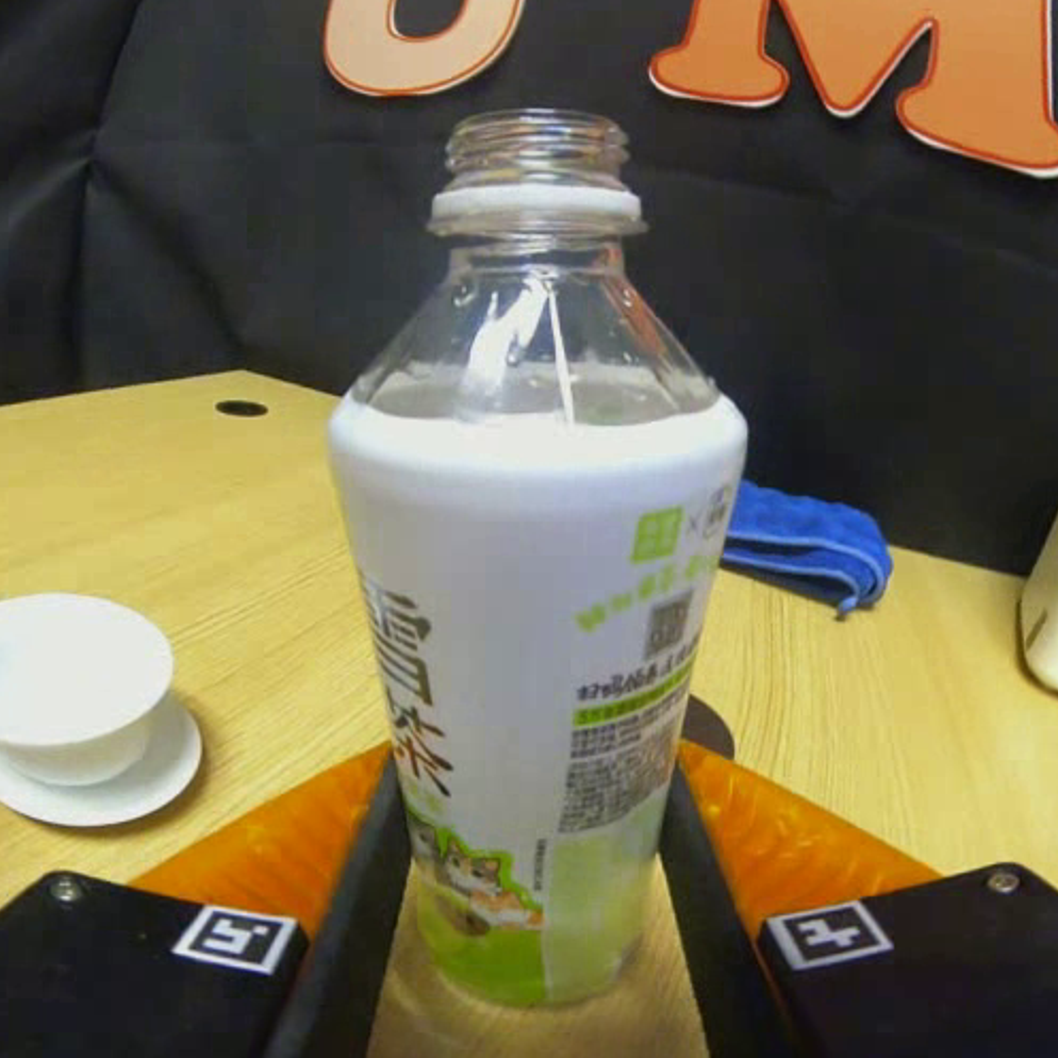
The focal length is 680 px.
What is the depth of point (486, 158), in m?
0.087
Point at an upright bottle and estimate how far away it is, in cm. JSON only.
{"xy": [537, 563], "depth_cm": 7.9}
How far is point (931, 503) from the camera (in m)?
0.532
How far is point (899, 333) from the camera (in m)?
0.493
